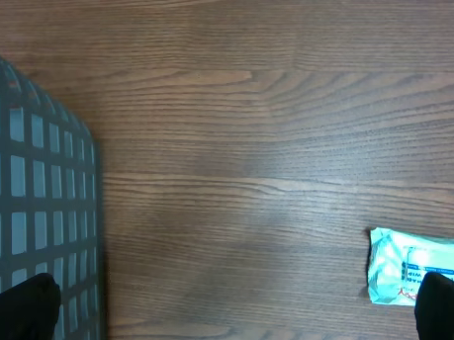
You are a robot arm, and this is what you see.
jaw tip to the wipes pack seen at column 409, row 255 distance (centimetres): 28
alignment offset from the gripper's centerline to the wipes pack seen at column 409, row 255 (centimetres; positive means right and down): 18, 13
